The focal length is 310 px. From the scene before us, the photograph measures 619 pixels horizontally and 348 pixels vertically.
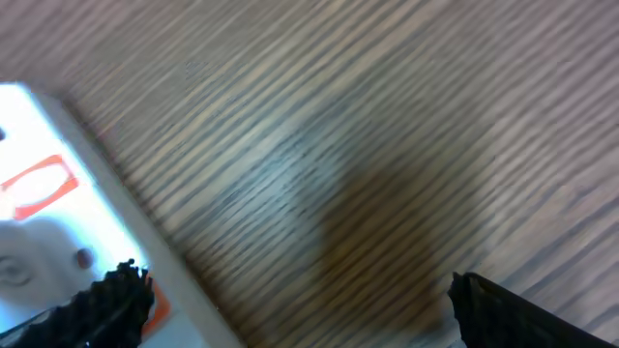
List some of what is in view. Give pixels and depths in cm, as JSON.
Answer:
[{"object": "red switch", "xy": [38, 184], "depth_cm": 10.5}]

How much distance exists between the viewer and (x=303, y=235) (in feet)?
0.396

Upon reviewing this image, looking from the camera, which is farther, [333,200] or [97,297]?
[333,200]

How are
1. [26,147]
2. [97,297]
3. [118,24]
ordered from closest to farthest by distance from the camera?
1. [97,297]
2. [26,147]
3. [118,24]

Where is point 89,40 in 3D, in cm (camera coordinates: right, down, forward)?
(-9.6, -5.9, 13.7)

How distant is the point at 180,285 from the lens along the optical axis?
10.9 cm

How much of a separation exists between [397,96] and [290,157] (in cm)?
4.8

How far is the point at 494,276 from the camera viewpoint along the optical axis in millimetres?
113

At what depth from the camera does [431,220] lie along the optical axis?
11.6 centimetres

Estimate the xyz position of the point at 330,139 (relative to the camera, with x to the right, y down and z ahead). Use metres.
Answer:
(0.009, -0.013, 0.123)

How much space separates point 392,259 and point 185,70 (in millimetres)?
113

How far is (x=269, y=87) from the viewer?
12.7 cm

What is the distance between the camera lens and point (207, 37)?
0.132 m

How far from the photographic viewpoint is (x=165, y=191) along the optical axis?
0.128 m

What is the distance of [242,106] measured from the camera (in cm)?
12.8

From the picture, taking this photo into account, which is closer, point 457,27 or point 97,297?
point 97,297

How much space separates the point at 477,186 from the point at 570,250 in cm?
3.9

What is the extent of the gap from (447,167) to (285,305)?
8.0 cm
